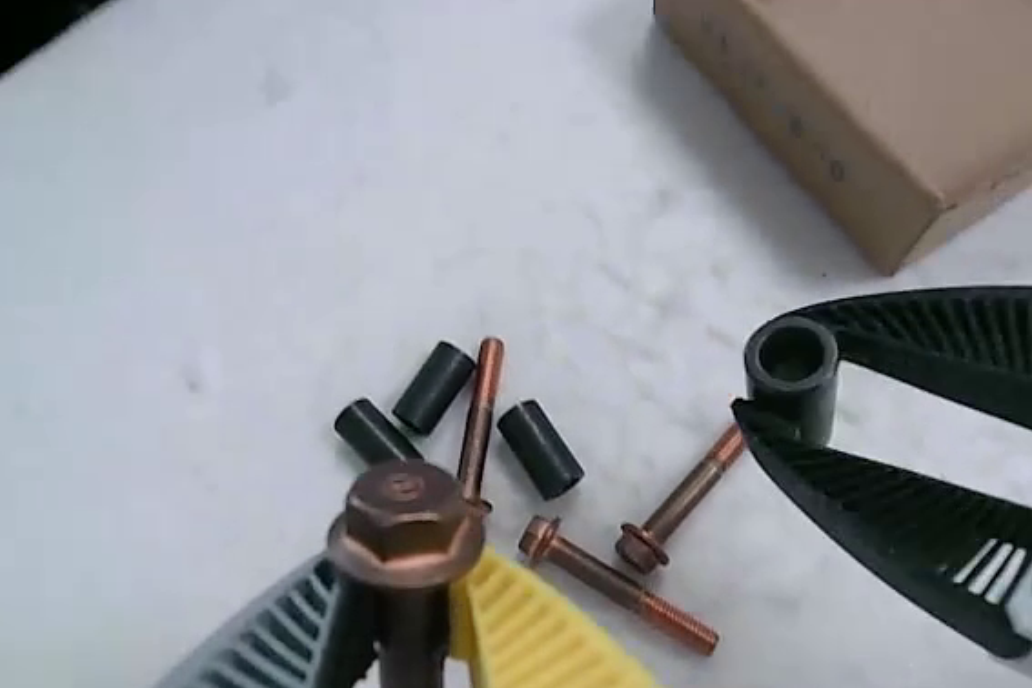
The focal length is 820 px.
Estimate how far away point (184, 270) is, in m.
0.413
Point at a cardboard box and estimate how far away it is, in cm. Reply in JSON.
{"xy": [890, 93], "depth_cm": 36.8}
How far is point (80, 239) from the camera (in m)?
0.436
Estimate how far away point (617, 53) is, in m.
0.399
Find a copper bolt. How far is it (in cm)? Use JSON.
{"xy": [543, 541], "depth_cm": 31.4}
